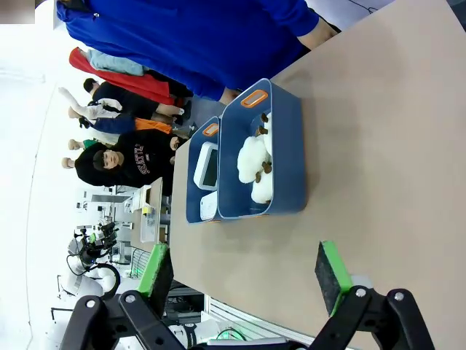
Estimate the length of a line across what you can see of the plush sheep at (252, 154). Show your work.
Physical span: about 8.8 cm
Edge pixels: (250, 136), (255, 178)
Span in the image = sqrt((255 - 250)^2 + (178 - 136)^2) = 42 px
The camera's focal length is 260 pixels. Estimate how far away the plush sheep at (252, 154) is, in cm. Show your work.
Depth = focal length * physical span / span in the image = 260 * 8.8 / 42 = 54.5 cm
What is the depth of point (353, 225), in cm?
39.9
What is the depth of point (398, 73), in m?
0.346
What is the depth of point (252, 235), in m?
0.637
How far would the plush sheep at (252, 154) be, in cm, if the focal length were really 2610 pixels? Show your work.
Depth = focal length * physical span / span in the image = 2610 * 8.8 / 42 = 546.9 cm
